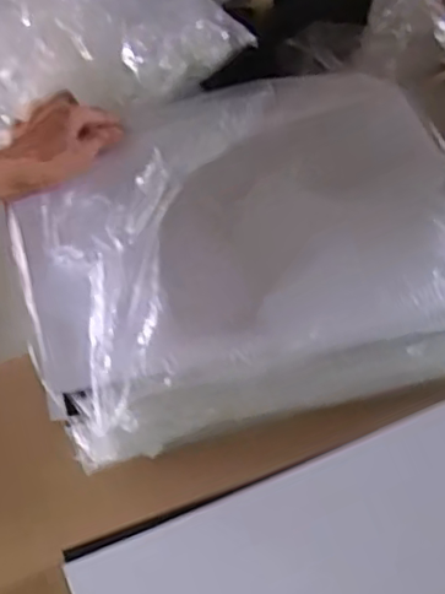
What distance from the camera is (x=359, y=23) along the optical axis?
0.80 m

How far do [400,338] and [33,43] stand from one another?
0.41m

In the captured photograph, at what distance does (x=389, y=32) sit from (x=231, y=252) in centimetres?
34.7

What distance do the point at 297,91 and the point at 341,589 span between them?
0.44 metres

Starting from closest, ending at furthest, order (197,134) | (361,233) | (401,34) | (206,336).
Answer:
1. (206,336)
2. (361,233)
3. (197,134)
4. (401,34)

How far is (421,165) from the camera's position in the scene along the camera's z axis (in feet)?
2.14

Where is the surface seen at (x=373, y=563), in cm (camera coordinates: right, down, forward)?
(10.2, 18.1, 49.0)

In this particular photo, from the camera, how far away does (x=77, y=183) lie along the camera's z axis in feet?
2.01

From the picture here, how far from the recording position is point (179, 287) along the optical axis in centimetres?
56.4

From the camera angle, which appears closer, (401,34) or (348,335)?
(348,335)

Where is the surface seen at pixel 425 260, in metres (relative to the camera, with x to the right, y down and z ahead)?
(0.158, -0.028, 0.572)

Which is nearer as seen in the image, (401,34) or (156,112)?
(156,112)

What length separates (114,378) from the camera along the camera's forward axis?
1.624 ft

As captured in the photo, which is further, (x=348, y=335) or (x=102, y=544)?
(x=348, y=335)

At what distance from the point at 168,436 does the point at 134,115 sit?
0.30m

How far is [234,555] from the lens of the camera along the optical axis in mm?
484

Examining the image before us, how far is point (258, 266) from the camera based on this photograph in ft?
1.90

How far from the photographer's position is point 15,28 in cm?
67.1

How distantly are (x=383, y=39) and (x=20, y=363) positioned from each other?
50.7cm

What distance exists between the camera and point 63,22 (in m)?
0.68

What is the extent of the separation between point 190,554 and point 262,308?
0.18 m

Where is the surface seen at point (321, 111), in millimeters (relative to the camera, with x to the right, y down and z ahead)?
(91, -170, 682)

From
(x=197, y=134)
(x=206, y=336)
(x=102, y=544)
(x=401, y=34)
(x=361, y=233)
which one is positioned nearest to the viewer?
(x=102, y=544)
